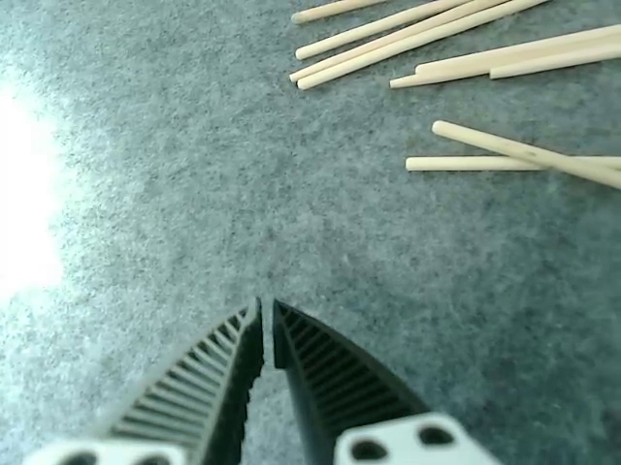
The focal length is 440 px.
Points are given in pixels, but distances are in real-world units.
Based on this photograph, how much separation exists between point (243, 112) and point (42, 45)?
186 millimetres

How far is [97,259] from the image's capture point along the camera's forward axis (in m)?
0.213

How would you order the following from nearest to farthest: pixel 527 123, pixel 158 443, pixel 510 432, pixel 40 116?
pixel 158 443 < pixel 510 432 < pixel 527 123 < pixel 40 116

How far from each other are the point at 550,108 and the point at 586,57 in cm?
2.6

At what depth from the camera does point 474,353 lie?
14.9 cm

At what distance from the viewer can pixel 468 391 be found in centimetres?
14.5

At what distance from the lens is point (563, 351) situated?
142mm

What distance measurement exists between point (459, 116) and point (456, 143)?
13 mm

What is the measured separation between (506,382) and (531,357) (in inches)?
0.44

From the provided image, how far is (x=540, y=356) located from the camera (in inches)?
5.62

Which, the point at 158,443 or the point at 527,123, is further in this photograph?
the point at 527,123

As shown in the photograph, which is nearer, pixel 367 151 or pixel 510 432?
pixel 510 432

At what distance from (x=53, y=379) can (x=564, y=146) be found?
9.16 inches

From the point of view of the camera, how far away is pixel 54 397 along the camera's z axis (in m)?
0.189

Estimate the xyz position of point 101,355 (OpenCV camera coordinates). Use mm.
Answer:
(-90, 53, 191)

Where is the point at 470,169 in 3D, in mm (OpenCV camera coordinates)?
(64, -26, 173)

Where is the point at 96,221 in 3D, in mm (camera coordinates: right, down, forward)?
(-108, -6, 223)

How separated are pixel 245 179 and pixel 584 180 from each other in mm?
139

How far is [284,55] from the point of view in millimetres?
230

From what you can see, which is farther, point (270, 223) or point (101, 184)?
point (101, 184)

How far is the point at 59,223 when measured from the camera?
0.755 ft

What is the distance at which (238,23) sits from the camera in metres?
0.252

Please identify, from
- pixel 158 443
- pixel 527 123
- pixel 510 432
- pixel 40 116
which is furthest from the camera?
pixel 40 116
